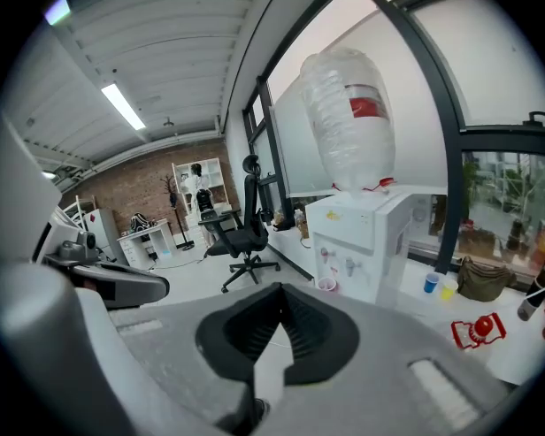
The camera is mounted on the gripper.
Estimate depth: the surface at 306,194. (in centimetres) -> 147.9
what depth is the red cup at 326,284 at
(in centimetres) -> 49.1
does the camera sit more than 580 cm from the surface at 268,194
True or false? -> false
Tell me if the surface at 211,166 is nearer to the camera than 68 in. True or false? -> false
